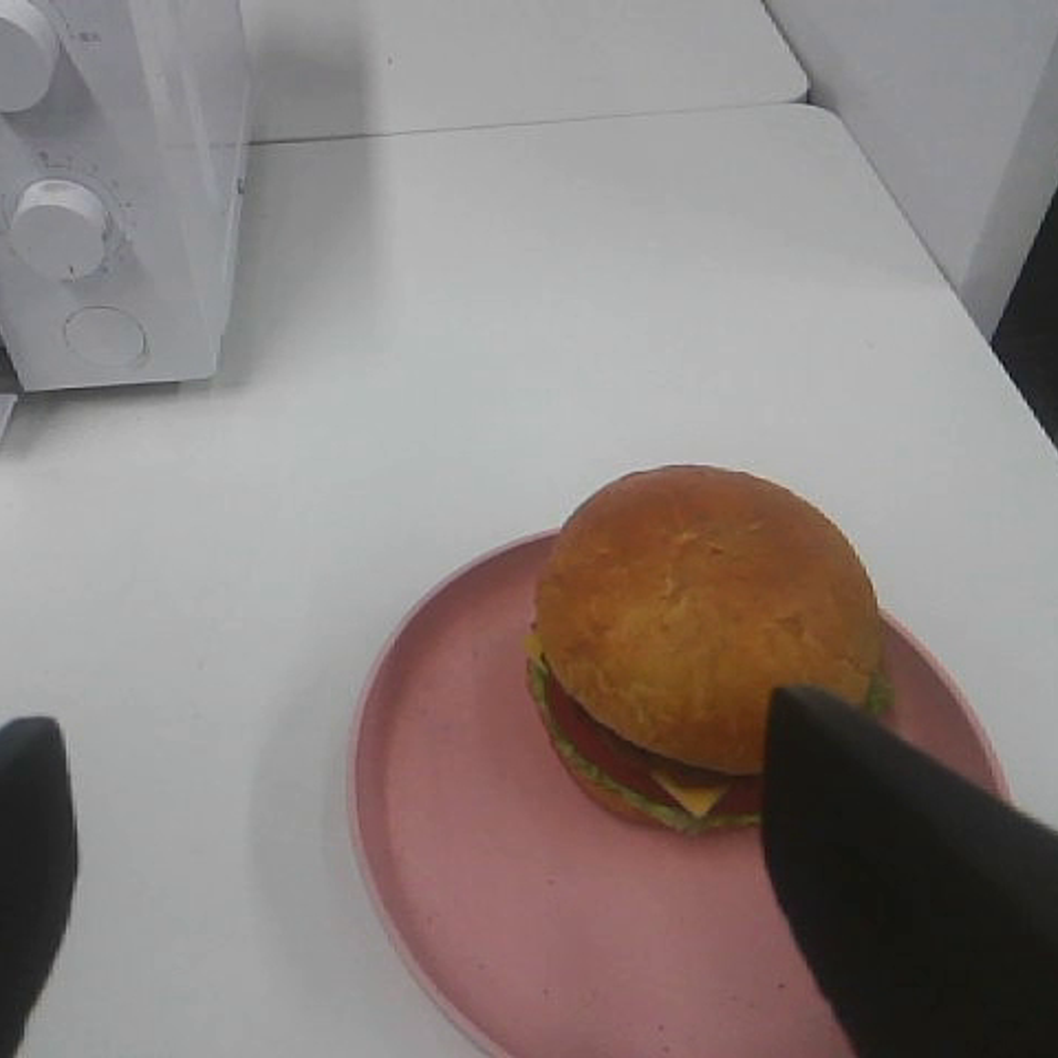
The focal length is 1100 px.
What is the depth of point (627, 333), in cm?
54.9
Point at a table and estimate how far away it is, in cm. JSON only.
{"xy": [360, 441], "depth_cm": 50.5}
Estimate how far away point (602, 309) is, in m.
0.56
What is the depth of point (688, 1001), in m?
0.33
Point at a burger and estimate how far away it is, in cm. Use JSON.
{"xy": [699, 629], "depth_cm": 30.8}
